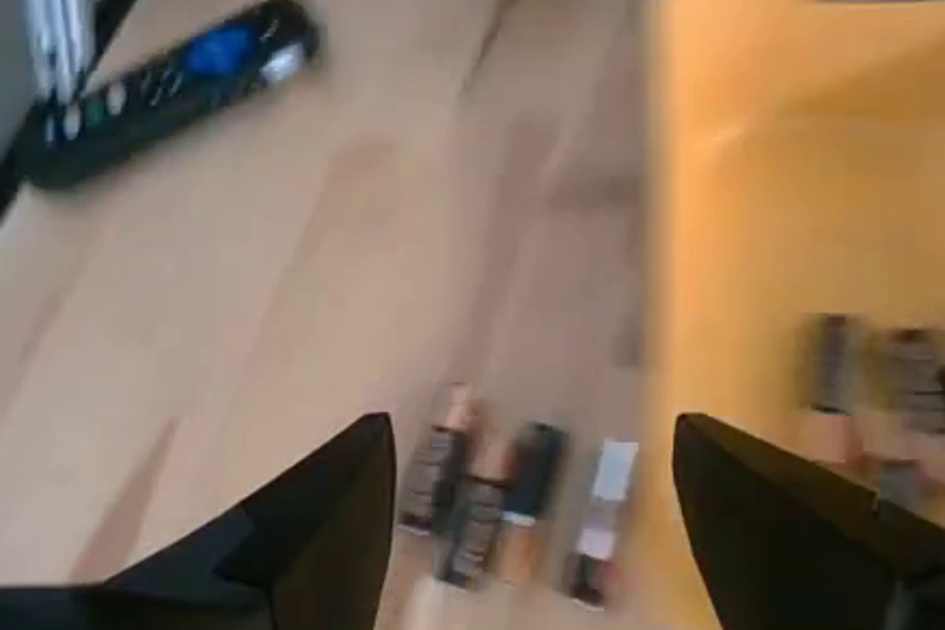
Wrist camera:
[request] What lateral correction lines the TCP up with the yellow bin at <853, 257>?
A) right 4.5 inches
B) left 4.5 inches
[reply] A
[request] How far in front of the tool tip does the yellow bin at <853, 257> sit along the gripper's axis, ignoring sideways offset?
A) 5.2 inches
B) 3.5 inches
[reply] A
